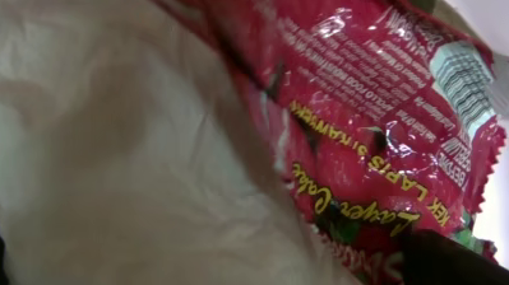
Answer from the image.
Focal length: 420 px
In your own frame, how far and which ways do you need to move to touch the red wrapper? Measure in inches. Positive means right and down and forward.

(1.3, -1.5, 0.4)

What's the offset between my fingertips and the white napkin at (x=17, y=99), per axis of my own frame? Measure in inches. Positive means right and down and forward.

(-1.6, -1.3, 0.4)

